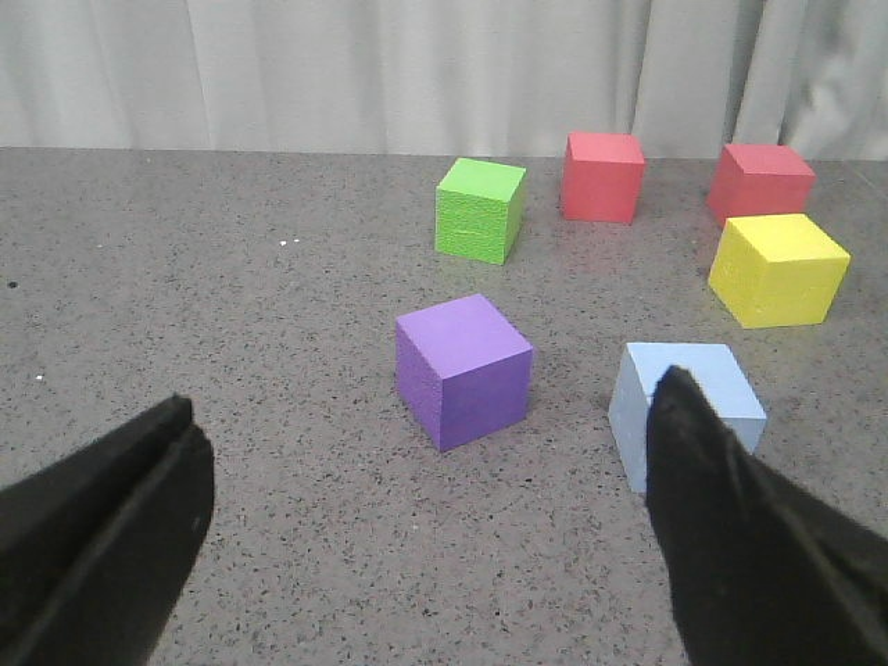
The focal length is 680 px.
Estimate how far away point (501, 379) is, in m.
0.39
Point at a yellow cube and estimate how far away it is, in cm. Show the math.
Location: (779, 267)
Endpoints: (777, 216), (782, 325)
Span in pixels = √((782 − 777)² + (325 − 216)²) = 109 px
Physical span ≈ 8.1 cm
Distance from the camera = focal length × physical span ÷ span in pixels = 680 × 8.1 ÷ 109 = 50.5 cm
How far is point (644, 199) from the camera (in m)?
0.66
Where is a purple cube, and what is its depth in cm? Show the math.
Location: (464, 360)
Endpoints: (440, 304), (489, 432)
Span in pixels = √((489 − 440)² + (432 − 304)²) = 137 px
Physical span ≈ 8.3 cm
Distance from the camera = focal length × physical span ÷ span in pixels = 680 × 8.3 ÷ 137 = 41.2 cm
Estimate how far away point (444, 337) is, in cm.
39.2
